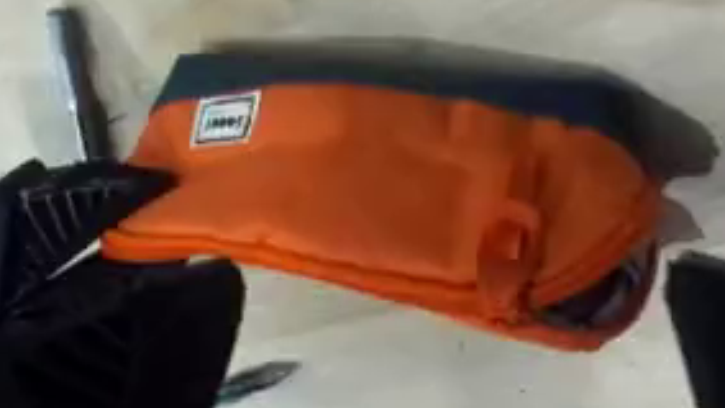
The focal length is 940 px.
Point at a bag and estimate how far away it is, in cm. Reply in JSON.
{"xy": [385, 188], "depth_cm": 30.3}
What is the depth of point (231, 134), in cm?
36.1
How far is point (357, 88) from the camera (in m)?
0.339
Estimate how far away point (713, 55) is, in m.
0.306
